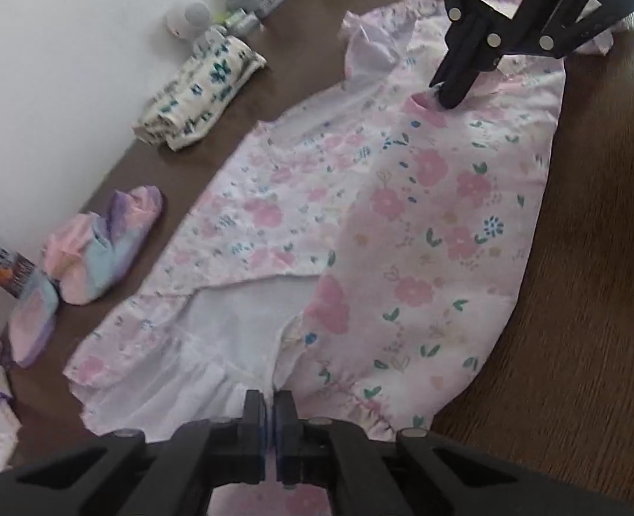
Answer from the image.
how far away is the spot at pixel (540,340) from the camera in this shot
Options: 0.170 m | 0.097 m | 0.300 m
=> 0.170 m
how far away is the spot at pixel (15,462) from the camera in this shot
Options: 0.321 m | 0.172 m | 0.092 m | 0.049 m
=> 0.321 m
how far away is the spot at pixel (562,435) from the camera in this shot
Options: 0.220 m | 0.091 m | 0.059 m | 0.142 m
=> 0.142 m
how far away is the spot at pixel (568,210) from the camera in this shot
Options: 0.398 m | 0.198 m
=> 0.198 m
how far away is the spot at pixel (103,347) from the camera in this shot
Options: 0.298 m | 0.178 m | 0.107 m | 0.064 m
=> 0.298 m
